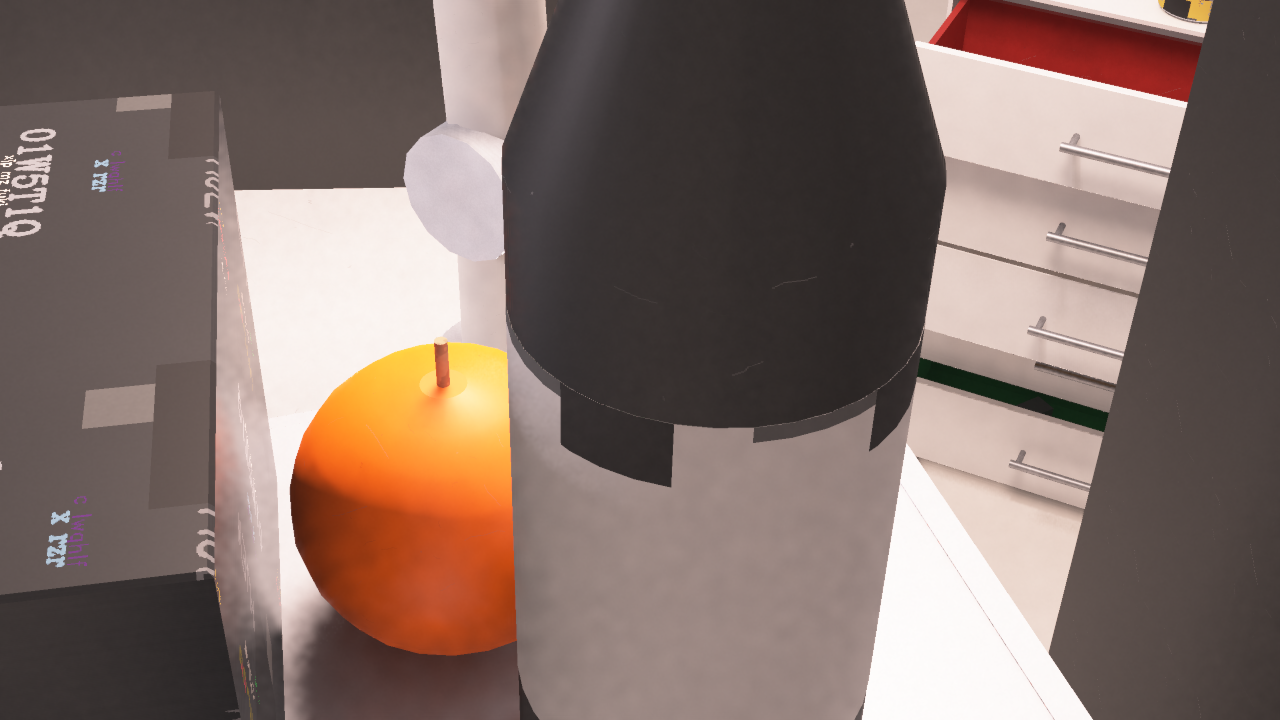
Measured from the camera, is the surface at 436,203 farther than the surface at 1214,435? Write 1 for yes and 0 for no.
0
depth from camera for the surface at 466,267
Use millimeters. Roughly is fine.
832 mm.
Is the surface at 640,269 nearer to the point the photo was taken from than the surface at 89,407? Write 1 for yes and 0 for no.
1
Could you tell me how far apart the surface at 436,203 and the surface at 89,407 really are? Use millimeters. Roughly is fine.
568 mm.
